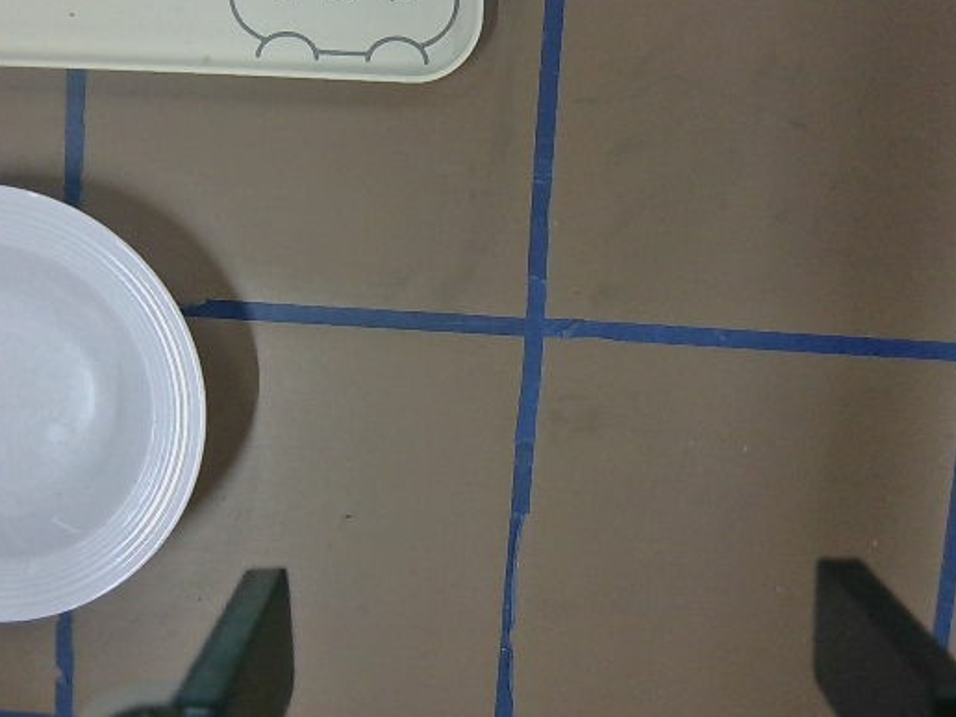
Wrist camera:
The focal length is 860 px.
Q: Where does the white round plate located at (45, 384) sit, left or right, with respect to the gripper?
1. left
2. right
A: 1.
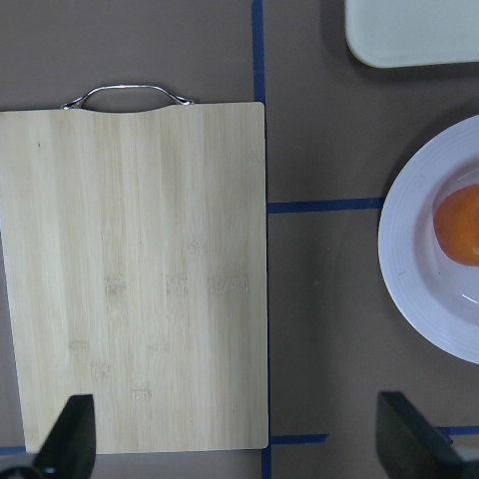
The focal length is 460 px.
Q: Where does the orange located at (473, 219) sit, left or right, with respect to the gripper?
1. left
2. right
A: 2.
